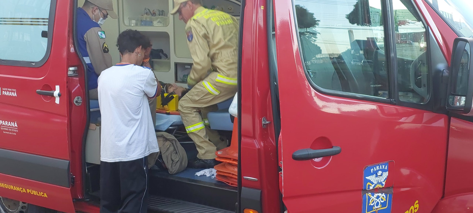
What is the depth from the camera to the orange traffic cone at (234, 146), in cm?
282.8
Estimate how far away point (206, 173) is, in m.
3.068
